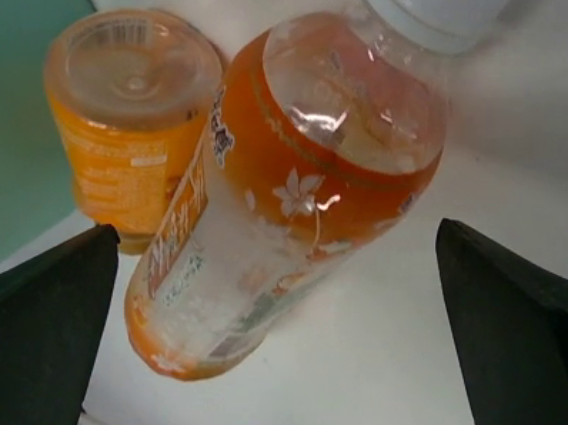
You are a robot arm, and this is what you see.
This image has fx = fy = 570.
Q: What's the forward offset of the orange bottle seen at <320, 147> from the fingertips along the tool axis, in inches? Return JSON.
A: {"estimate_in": 0.2}
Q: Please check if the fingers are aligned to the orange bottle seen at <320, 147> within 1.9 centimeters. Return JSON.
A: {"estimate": false}
